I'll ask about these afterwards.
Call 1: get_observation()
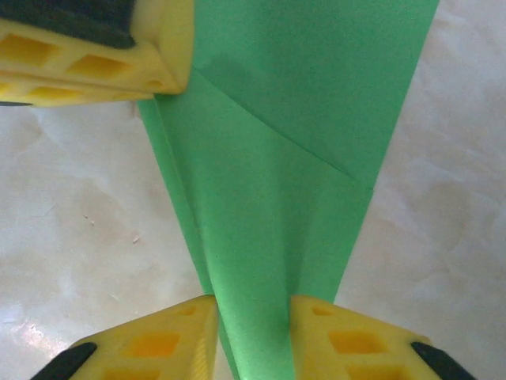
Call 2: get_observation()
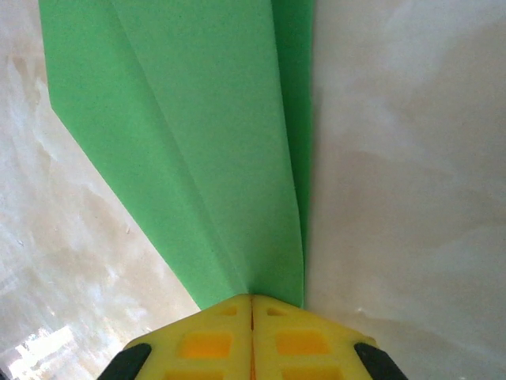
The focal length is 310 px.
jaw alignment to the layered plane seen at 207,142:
left 1 cm, up 5 cm
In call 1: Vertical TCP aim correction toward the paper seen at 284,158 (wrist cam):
up
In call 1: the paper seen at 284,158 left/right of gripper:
right
